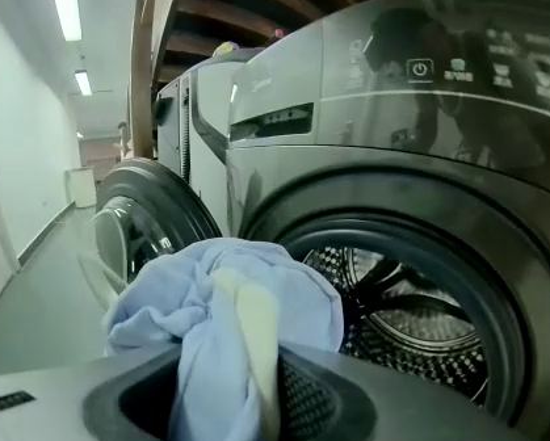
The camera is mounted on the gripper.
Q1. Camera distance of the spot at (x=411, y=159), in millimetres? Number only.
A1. 134

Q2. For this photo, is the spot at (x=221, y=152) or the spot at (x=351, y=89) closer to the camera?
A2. spot at (x=351, y=89)

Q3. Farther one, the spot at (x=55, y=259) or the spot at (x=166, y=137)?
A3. spot at (x=55, y=259)

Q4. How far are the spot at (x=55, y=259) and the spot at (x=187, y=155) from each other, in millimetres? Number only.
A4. 1683

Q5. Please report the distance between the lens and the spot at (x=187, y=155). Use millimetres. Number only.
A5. 648

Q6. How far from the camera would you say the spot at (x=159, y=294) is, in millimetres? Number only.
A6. 89

